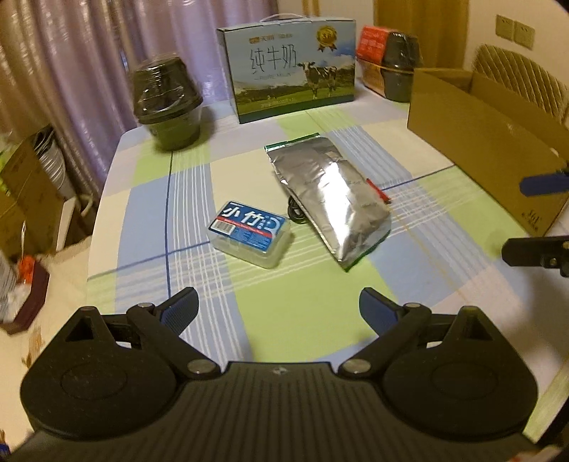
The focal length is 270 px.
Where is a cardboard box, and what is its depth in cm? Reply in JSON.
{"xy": [285, 66], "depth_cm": 43.4}
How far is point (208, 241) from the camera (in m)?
0.306
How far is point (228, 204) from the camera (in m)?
0.302
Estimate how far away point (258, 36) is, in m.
0.375
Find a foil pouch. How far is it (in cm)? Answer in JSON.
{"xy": [348, 214], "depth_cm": 27.4}
